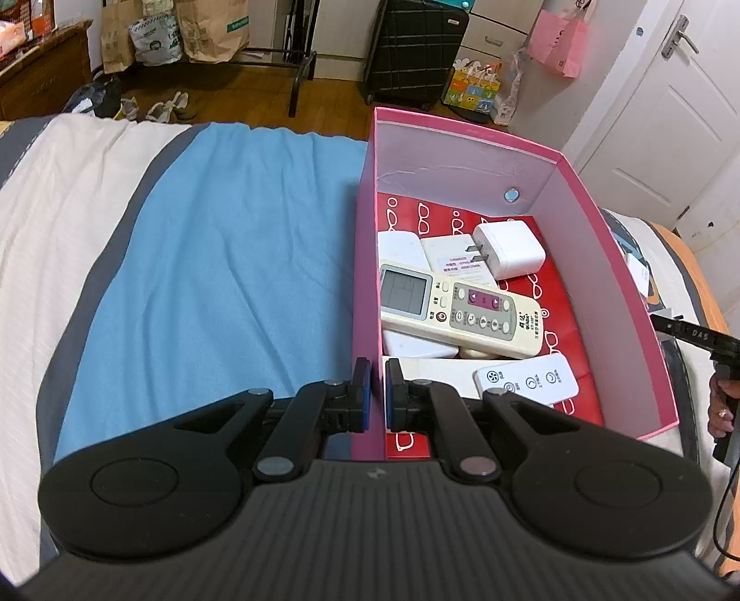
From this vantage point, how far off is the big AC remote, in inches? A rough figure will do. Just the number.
10
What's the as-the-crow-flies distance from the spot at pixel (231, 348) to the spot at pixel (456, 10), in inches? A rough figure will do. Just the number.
57
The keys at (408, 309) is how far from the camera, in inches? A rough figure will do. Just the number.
Not in the image
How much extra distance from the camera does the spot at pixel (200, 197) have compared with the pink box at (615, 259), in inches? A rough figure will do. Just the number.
3
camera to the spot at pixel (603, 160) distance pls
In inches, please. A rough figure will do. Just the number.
46
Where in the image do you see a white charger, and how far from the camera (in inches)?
(509, 250), 11 inches
